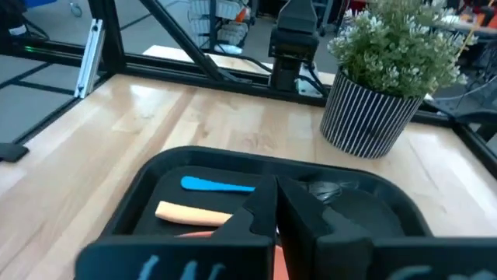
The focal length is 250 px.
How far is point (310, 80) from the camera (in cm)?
49.5
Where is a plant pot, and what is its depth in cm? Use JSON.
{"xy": [368, 116], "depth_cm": 35.2}
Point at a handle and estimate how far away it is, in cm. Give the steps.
Position in the image: (192, 183)
Edge pixels: (181, 181), (242, 192)
Size in pixels = sqrt((242 - 181)^2 + (192 - 181)^2) = 62 px
Actual size ≈ 7.8 cm
Depth = focal length * actual size / size in pixels = 250 * 7.8 / 62 = 31.5 cm
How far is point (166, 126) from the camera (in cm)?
40.7
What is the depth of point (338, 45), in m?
0.350
